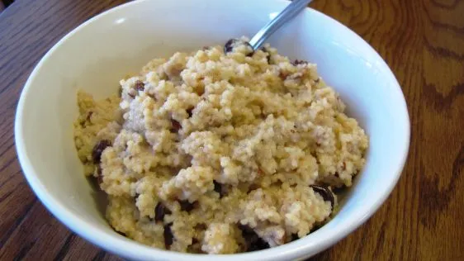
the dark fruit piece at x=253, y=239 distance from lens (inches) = 10.0
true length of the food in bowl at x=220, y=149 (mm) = 108
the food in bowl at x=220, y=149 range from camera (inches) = 10.0
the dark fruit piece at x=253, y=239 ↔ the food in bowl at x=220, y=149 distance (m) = 0.035
